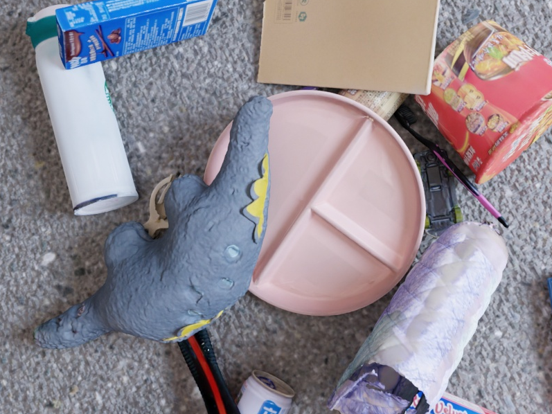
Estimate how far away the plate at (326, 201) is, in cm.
63.7
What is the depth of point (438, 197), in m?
0.640
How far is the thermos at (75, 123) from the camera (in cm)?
68.3
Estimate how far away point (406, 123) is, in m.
0.623
